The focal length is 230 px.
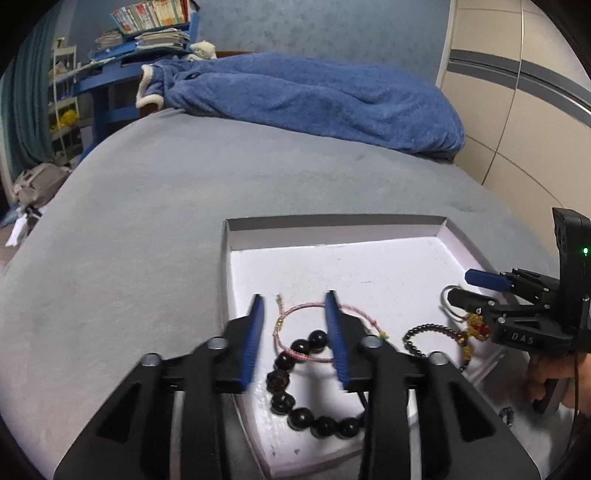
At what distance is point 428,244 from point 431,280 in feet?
0.222

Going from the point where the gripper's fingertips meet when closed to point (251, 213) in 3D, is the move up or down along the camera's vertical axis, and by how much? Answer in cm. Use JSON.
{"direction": "up", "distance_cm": 7.0}

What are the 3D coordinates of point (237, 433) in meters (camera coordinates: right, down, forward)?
(-0.034, 0.111, 0.095)

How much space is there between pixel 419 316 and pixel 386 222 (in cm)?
11.3

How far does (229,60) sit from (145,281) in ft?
3.783

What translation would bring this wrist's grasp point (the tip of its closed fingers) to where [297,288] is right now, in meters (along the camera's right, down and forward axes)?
(0.002, 0.003, 0.058)

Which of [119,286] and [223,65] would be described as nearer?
[119,286]

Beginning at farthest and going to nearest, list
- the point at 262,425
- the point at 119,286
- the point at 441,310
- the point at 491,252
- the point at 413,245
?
1. the point at 491,252
2. the point at 413,245
3. the point at 441,310
4. the point at 119,286
5. the point at 262,425

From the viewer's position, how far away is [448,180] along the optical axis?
0.599m

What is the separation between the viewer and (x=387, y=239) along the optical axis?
0.259 metres

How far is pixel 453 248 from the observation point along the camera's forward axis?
0.264 metres

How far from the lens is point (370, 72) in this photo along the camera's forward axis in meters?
0.838

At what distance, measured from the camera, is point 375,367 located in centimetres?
6.4

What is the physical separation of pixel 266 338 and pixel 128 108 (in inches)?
68.72

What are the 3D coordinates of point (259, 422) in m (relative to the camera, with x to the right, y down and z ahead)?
(-0.021, 0.105, 0.102)

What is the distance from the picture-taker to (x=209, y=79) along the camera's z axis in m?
0.633

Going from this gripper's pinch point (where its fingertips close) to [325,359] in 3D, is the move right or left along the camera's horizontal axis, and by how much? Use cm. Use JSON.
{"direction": "right", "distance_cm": 2.1}

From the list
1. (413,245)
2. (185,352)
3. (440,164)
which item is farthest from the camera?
(440,164)

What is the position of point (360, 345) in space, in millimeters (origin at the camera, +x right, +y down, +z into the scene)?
(24, 37, 75)

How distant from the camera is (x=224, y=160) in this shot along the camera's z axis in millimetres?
385

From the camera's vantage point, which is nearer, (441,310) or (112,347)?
(112,347)

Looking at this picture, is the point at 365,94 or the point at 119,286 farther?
the point at 365,94

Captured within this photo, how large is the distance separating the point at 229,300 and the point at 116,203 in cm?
23.1

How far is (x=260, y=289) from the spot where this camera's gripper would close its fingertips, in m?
0.059

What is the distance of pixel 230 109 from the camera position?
0.684 m

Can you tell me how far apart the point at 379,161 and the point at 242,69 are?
790 mm

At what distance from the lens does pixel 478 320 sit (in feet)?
0.562
